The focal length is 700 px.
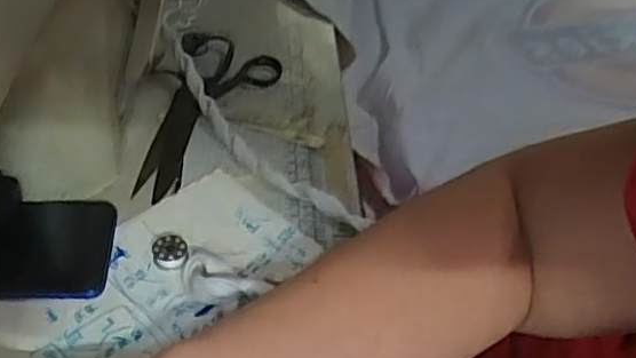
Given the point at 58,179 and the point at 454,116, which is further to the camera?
the point at 454,116

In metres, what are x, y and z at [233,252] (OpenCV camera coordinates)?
(-0.050, 0.043, 0.411)

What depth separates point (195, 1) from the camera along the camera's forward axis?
62.4 cm

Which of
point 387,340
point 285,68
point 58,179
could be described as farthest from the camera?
point 285,68

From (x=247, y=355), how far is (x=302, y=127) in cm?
23.0

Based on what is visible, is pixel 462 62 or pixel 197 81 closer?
pixel 197 81

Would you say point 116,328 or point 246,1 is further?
point 246,1

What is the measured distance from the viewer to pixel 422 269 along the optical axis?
34.2 cm

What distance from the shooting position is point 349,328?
322 millimetres

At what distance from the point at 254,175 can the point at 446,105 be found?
211 millimetres

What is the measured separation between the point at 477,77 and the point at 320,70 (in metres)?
0.145

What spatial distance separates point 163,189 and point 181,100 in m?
0.077

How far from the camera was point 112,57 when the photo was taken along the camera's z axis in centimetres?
42.0

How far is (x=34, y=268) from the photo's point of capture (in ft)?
1.435

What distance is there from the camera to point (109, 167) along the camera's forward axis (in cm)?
43.8

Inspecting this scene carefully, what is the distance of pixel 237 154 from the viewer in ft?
1.546

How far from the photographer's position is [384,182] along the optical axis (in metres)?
0.557

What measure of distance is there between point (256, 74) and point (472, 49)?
0.673 ft

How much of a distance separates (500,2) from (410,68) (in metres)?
0.125

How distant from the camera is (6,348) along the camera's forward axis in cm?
34.0

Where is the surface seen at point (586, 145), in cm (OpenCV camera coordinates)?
(12.5, -1.4, 37.7)

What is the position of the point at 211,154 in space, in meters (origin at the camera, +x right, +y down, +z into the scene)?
(-0.072, -0.016, 0.467)

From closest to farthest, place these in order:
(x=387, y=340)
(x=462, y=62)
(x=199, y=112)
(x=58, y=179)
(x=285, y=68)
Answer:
(x=387, y=340) < (x=58, y=179) < (x=199, y=112) < (x=285, y=68) < (x=462, y=62)
